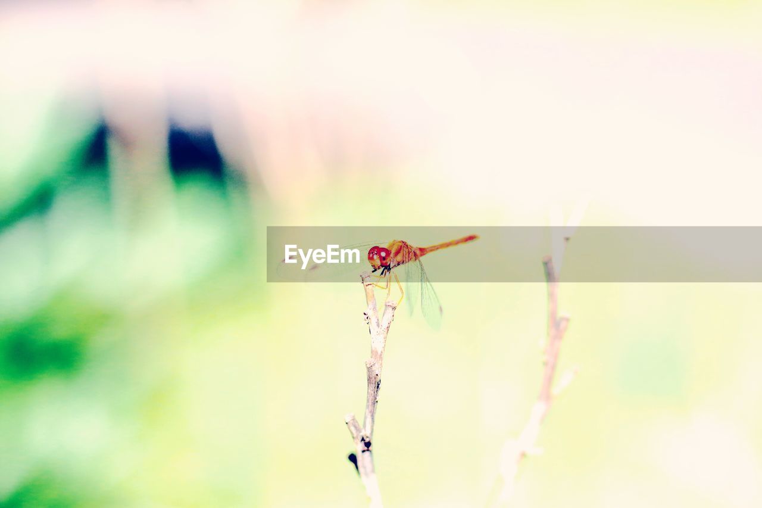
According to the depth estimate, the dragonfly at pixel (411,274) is 18.0 centimeters from the camera.
